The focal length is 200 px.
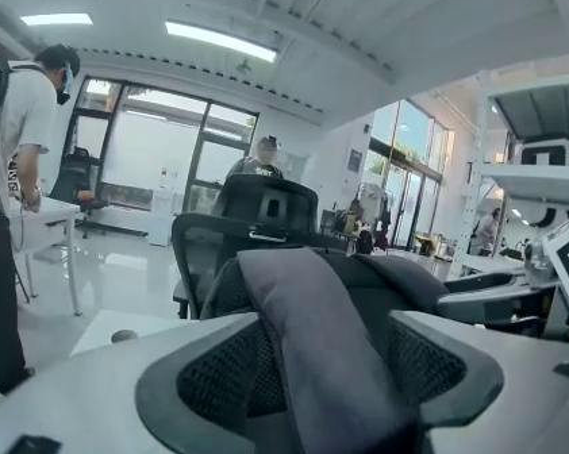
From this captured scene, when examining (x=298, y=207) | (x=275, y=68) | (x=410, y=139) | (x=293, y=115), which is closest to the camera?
(x=298, y=207)

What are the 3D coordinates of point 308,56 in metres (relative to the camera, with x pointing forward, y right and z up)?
(2.156, 0.224, 2.212)

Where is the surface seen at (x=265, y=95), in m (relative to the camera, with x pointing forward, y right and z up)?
(3.444, -0.430, 2.442)

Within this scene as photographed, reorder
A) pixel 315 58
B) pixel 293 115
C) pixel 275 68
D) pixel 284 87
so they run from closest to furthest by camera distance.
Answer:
pixel 315 58
pixel 275 68
pixel 284 87
pixel 293 115

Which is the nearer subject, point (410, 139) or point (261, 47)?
point (261, 47)

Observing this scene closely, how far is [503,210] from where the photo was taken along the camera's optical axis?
2.858 feet

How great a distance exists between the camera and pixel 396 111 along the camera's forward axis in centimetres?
458.9

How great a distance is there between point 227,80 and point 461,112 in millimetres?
6835

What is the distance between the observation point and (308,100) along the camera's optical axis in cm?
340.2

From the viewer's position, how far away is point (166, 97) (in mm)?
3319

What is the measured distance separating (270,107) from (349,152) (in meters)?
1.910

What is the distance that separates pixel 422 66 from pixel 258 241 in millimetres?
2543

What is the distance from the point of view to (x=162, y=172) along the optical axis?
3.093 metres

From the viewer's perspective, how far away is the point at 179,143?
3.592 metres

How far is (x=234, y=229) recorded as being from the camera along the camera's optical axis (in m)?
0.534

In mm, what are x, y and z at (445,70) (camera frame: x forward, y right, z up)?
(1322, 1539, 1595)

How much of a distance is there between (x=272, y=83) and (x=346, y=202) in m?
2.832

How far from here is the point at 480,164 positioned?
2.145 ft

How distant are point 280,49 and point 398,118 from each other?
4150mm

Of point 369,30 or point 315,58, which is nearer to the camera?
point 369,30

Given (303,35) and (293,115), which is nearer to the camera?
(303,35)

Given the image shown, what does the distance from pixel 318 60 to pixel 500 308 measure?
3.060m

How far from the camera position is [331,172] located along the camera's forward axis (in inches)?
163.85
